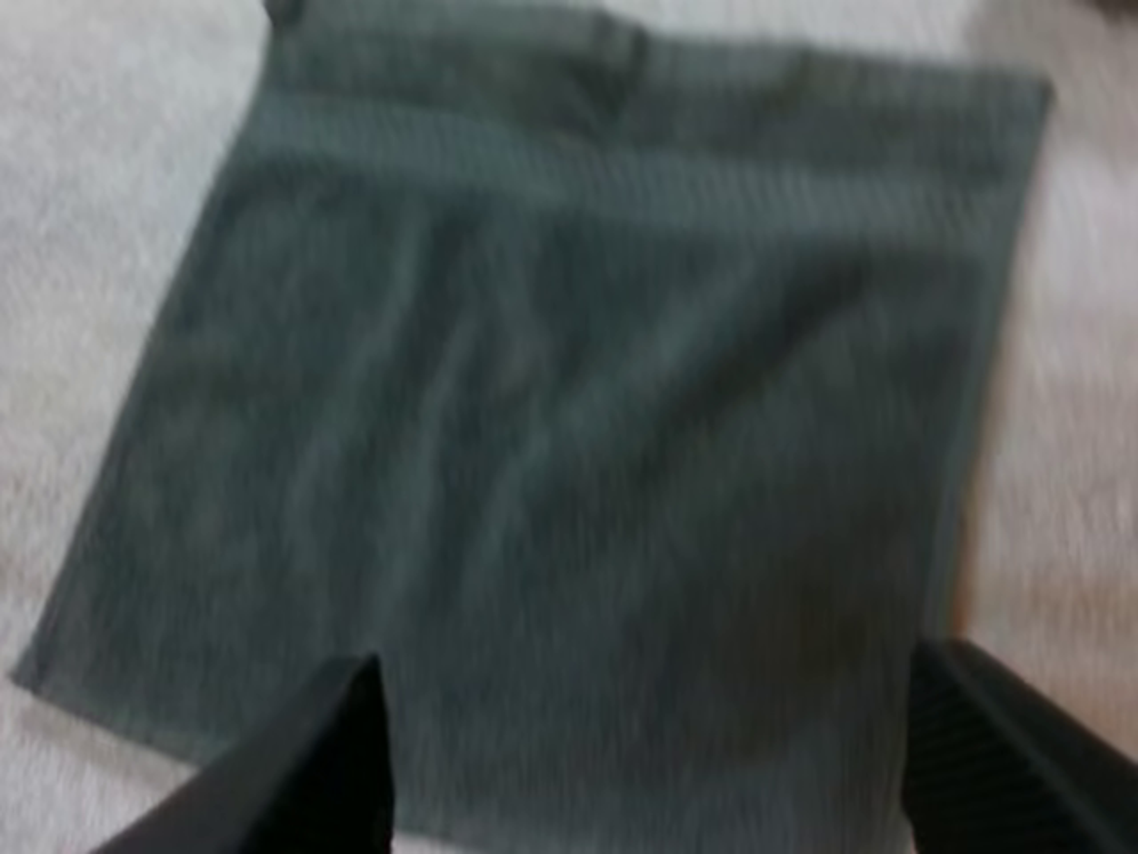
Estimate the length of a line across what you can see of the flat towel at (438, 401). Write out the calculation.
Physical size: about 28.2 cm
Endpoints: (148, 344), (956, 504)
Apparent size = sqrt((956 - 148)^2 + (504 - 344)^2) = 824 px
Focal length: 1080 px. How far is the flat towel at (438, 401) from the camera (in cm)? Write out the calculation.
Depth = focal length * physical size / apparent size = 1080 * 28.2 / 824 = 37.0 cm
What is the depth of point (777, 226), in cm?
35.8
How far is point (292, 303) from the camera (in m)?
0.38
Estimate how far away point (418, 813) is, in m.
0.34
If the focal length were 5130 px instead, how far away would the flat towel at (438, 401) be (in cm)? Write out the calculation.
Depth = focal length * physical size / apparent size = 5130 * 28.2 / 824 = 175.6 cm
